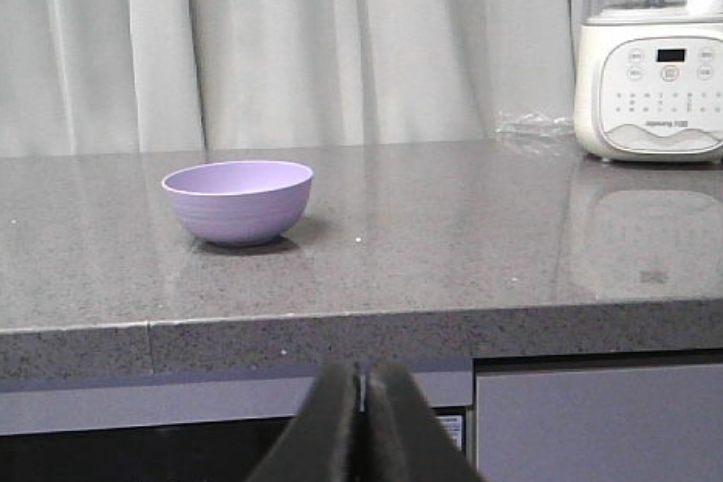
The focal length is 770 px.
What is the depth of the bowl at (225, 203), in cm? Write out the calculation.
Actual size ≈ 11.2 cm
Opposite edges: (171, 203), (305, 203)
Apparent size = 305 - 171 = 134 px
Distance from the camera = focal length × actual size / apparent size = 770 × 11.2 / 134 = 64.4 cm
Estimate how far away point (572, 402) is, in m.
0.57
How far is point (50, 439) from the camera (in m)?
0.56
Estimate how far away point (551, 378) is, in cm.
56.1
